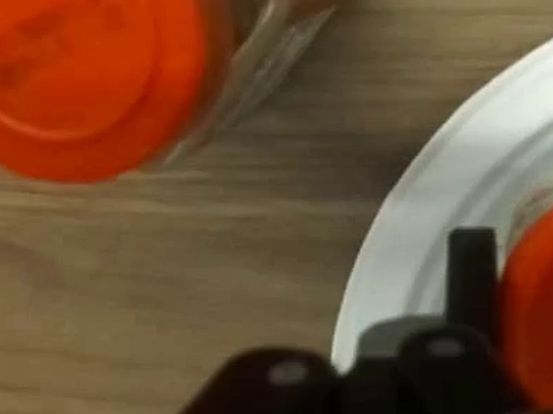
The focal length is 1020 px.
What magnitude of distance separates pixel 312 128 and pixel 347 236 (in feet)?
0.096

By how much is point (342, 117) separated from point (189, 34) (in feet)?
0.366

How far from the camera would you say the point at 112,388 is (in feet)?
0.957

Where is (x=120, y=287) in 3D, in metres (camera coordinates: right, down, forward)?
(-0.040, 0.021, 0.283)

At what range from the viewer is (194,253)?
0.903 feet

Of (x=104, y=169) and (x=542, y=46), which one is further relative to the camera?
(x=542, y=46)

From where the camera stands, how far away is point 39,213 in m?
0.282

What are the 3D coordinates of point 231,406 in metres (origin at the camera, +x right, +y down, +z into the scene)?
(-0.004, 0.021, 0.114)

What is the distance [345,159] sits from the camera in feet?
0.848

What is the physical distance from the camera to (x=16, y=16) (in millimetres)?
152

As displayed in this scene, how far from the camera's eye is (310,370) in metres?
0.119

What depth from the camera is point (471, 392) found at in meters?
0.113

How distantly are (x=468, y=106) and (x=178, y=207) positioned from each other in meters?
0.084

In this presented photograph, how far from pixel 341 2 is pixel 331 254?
0.065 metres

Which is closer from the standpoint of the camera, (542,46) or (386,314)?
(542,46)

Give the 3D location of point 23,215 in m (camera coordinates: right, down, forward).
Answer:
(-0.064, 0.002, 0.284)

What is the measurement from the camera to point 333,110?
256mm

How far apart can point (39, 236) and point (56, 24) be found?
140 millimetres

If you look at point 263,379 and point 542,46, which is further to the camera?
point 542,46

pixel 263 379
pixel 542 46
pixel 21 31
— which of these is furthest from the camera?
pixel 542 46

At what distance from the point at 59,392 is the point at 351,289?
0.307ft

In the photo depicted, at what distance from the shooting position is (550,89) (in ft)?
0.729

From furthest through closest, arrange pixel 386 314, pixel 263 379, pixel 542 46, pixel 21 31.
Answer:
pixel 386 314
pixel 542 46
pixel 21 31
pixel 263 379
